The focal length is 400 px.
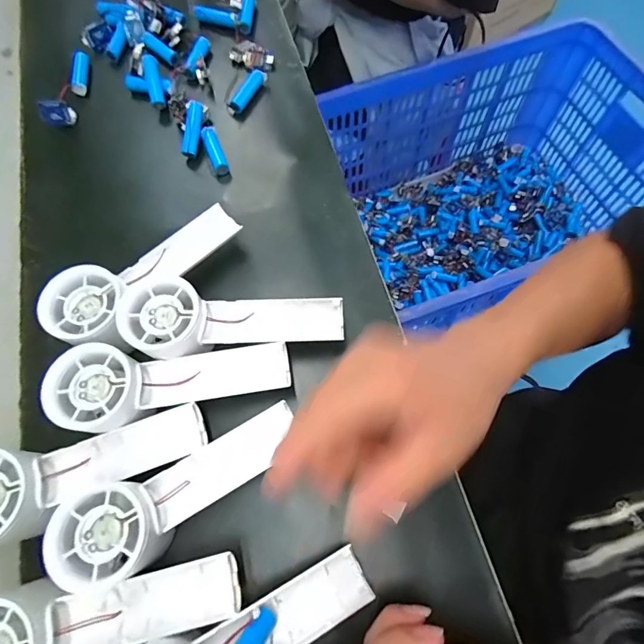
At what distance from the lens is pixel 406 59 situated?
0.675 meters

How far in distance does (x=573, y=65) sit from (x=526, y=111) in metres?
0.110

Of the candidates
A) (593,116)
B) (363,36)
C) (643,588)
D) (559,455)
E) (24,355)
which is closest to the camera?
(643,588)

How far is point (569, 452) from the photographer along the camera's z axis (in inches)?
15.42

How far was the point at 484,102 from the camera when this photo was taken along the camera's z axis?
780 millimetres

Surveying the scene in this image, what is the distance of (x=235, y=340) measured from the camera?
0.291 m

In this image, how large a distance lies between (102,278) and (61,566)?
18.4 cm

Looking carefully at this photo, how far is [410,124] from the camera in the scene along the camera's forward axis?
2.533ft

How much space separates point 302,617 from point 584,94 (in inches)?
37.03

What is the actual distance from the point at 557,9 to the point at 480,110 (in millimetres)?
1340

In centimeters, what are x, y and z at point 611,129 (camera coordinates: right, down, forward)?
(52.7, -35.0, 71.9)

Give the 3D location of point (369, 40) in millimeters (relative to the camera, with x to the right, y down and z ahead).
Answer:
(78, -462, 650)

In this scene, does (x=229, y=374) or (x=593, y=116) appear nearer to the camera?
(x=229, y=374)

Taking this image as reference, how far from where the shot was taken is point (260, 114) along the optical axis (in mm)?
425

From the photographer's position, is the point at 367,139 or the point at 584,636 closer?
the point at 584,636

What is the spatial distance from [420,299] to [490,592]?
0.552 meters

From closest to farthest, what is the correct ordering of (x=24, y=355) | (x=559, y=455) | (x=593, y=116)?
1. (x=24, y=355)
2. (x=559, y=455)
3. (x=593, y=116)

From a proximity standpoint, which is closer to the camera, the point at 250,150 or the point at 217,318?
the point at 217,318

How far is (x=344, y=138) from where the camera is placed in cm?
73.1

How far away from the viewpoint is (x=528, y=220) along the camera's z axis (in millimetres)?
829

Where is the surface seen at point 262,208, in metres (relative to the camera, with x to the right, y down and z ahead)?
(-0.058, -0.110, 0.381)

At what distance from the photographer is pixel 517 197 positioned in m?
0.839

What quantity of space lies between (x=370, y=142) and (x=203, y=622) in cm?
76.6
